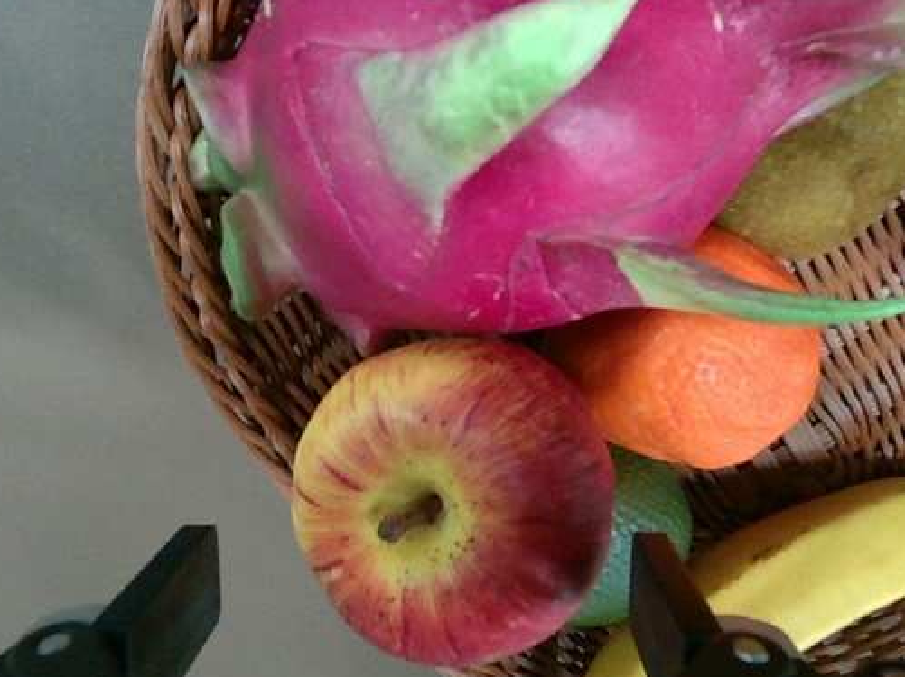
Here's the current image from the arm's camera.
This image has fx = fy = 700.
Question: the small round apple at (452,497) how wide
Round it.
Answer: I'd put it at 7 cm.

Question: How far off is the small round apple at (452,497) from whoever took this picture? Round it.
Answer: The small round apple at (452,497) sits about 14 cm away.

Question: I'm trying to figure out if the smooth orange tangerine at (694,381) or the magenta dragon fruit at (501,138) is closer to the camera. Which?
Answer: The nearer one is the magenta dragon fruit.

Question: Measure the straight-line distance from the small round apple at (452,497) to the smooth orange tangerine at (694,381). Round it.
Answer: Looks like 7 cm.

